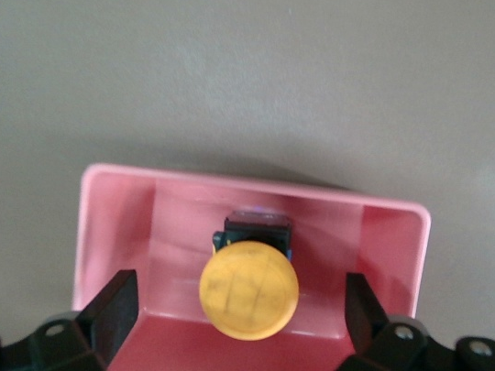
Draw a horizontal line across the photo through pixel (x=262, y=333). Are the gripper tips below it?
No.
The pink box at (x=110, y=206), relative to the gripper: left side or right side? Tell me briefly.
Easy: left.
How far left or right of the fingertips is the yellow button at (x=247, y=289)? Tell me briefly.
Roughly 0.3 cm right for the yellow button at (x=247, y=289).
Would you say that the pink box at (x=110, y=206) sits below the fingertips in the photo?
No.
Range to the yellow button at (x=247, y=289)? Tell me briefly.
Maybe 13.5 cm.
